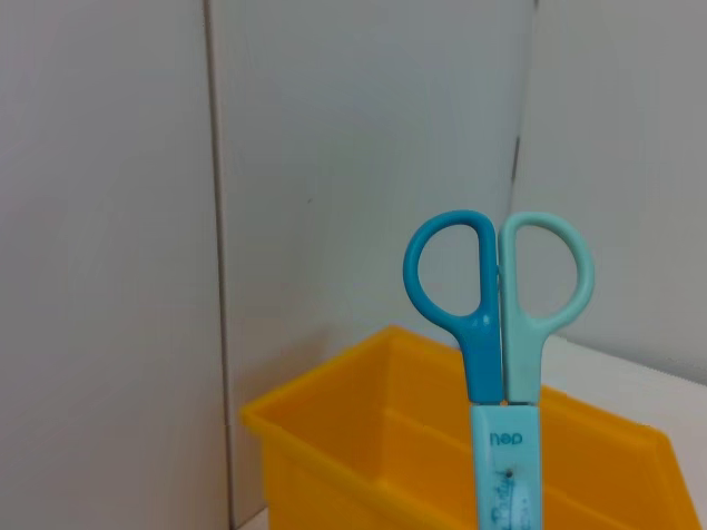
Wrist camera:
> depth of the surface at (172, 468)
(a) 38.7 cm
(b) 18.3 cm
a
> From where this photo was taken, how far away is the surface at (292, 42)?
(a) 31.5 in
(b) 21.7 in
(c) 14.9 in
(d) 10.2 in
c
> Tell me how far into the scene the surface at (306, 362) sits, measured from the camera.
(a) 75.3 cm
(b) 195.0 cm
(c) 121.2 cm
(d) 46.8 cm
d
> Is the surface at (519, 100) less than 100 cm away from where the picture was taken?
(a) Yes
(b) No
a
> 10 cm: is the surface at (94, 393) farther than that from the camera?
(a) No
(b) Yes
b
